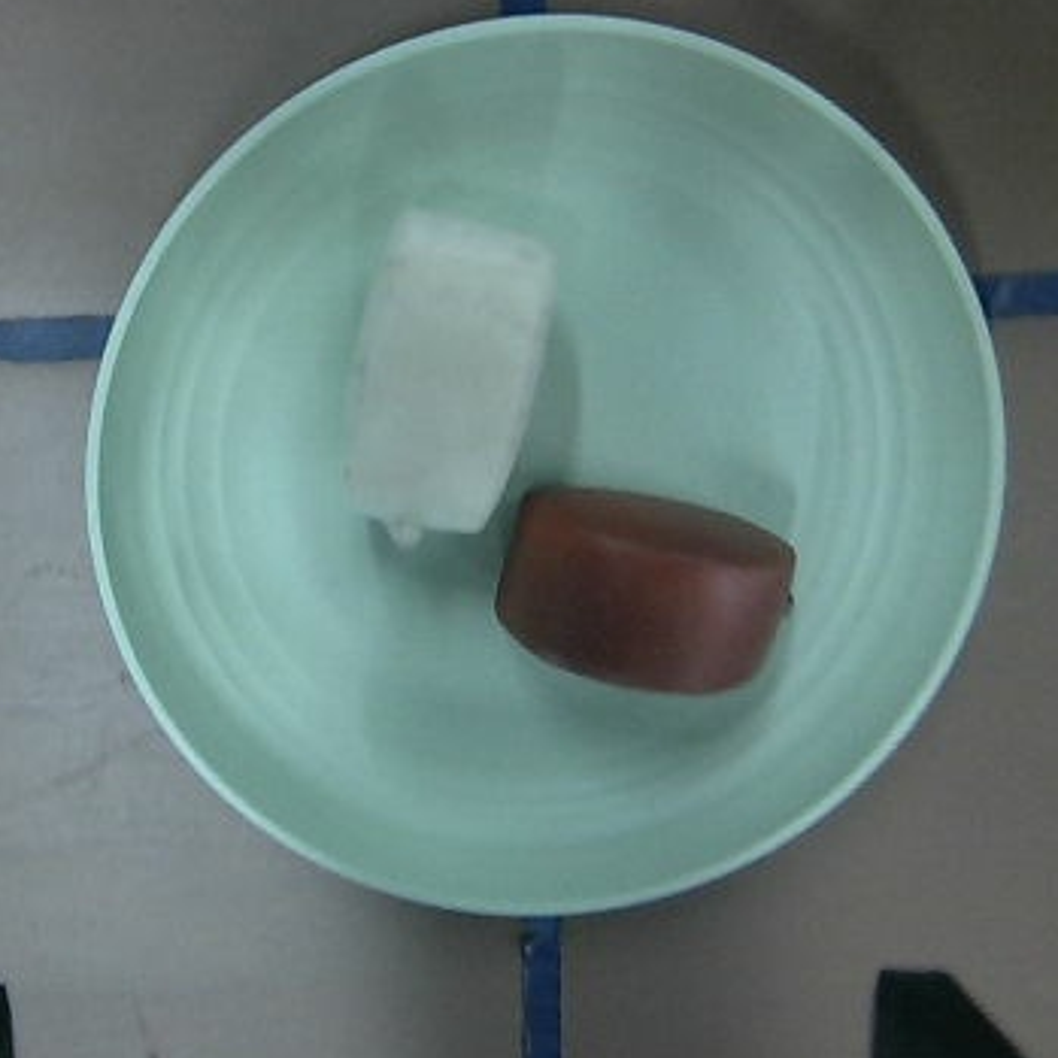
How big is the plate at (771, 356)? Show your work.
True size ≈ 19.8 cm
Edges: (89, 463), (1001, 463)
Size in the image = 1001 - 89 = 912 px
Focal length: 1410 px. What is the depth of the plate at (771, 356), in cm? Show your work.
Depth = focal length · true size / size in the image = 1410 · 19.8 / 912 = 30.6 cm
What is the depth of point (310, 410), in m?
0.324
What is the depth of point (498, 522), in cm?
33.1
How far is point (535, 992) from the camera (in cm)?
36.9
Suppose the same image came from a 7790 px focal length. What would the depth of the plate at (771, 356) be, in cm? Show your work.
Depth = focal length · true size / size in the image = 7790 · 19.8 / 912 = 169.1 cm
